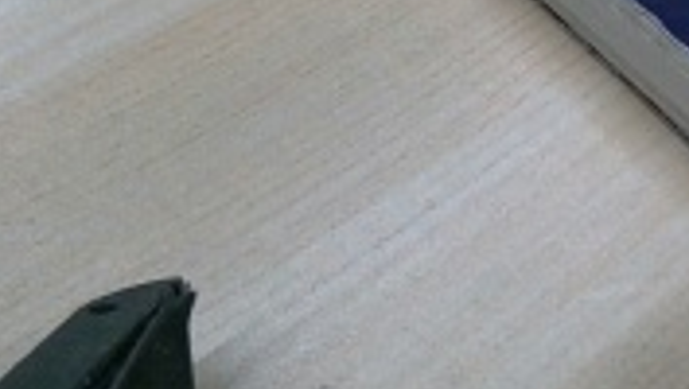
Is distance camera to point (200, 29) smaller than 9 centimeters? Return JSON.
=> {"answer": false}
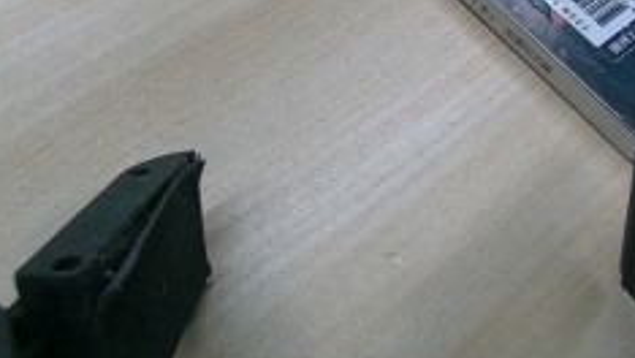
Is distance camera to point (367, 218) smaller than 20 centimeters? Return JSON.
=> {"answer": true}
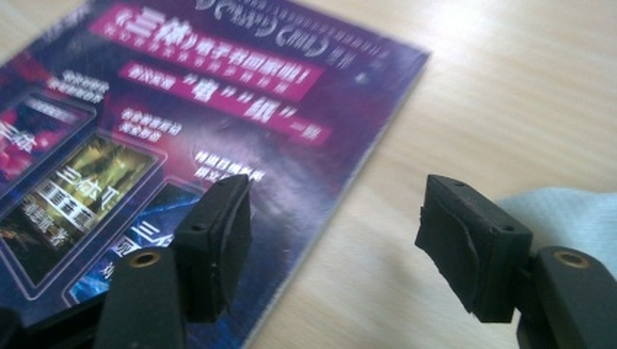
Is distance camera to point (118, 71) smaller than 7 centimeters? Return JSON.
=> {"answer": false}
